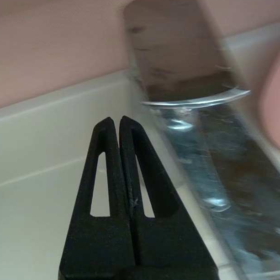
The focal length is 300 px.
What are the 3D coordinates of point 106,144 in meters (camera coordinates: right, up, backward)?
(-0.013, -0.002, -0.114)

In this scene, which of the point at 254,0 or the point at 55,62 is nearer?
the point at 55,62

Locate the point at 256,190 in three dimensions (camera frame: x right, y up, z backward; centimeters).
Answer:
(4.5, -2.0, -12.5)

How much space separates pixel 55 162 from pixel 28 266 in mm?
87

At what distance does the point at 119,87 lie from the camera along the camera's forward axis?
0.765 ft

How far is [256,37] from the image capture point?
0.258 meters

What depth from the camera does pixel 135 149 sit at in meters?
0.115

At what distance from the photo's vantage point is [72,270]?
0.066 meters

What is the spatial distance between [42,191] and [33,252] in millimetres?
54

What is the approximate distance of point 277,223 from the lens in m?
0.117

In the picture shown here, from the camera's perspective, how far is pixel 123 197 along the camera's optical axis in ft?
0.295

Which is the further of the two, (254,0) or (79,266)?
(254,0)

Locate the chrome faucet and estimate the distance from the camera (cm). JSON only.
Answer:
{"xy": [209, 154], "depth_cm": 13.5}

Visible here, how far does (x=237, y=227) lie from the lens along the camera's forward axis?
11.8 centimetres

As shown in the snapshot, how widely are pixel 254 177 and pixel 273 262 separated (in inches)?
1.30

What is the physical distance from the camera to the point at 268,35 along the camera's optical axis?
0.854 feet

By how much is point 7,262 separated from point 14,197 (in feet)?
0.189

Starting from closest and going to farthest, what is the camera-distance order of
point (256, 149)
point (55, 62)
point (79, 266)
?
point (79, 266) → point (256, 149) → point (55, 62)
